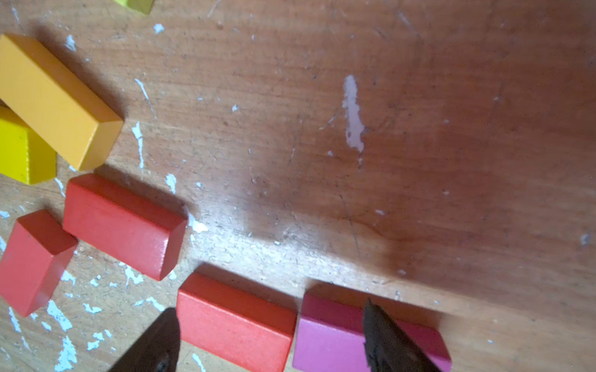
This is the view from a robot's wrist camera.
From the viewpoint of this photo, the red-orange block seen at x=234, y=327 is 12.2 centimetres away.
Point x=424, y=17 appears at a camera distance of 9.2 centimetres.
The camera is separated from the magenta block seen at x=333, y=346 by 11.5 centimetres.
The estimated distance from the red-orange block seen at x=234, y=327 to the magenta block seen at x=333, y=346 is 4.6 centimetres.
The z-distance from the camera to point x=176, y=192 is 12.5 centimetres.
